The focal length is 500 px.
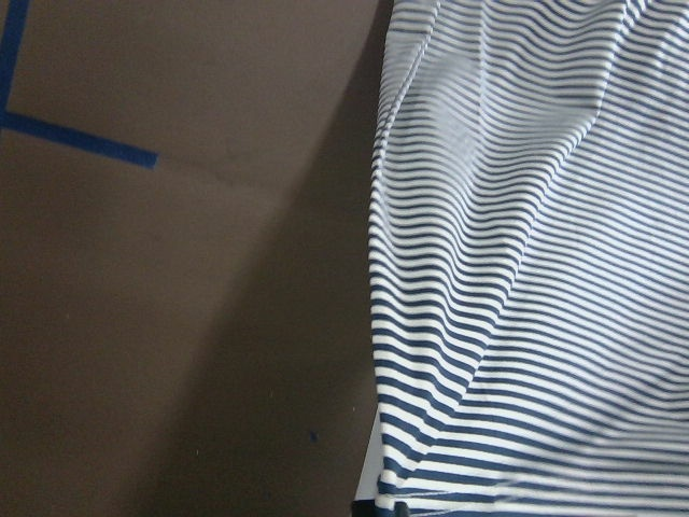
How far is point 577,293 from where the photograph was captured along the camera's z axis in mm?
288

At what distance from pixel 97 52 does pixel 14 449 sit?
0.816ft

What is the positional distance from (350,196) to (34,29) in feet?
0.675

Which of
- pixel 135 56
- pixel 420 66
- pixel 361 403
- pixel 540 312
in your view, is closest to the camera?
pixel 540 312

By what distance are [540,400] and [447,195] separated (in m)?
0.118

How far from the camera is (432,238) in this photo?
0.868 feet

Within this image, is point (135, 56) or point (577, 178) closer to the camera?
point (135, 56)

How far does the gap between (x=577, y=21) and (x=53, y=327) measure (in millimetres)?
392

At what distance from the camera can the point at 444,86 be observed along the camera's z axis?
1.043 feet

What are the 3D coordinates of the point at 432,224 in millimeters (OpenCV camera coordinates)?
(47, -20, 270)

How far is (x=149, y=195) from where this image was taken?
304mm

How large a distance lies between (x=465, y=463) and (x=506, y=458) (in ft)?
0.069

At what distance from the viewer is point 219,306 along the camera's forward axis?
0.319 metres

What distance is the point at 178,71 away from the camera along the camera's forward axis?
299 millimetres

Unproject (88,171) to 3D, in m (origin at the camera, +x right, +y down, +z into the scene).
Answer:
(-0.153, -0.053, 0.298)

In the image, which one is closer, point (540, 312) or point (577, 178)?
point (540, 312)

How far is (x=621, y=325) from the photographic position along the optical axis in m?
0.289

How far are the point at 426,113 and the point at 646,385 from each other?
19.7cm

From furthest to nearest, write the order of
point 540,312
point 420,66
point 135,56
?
point 420,66, point 135,56, point 540,312

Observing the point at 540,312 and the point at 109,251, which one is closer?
the point at 540,312

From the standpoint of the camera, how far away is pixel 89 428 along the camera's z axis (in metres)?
0.317

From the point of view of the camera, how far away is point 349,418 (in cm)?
34.1

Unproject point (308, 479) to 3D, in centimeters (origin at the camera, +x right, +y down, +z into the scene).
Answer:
(-2.5, 14.9, 34.2)
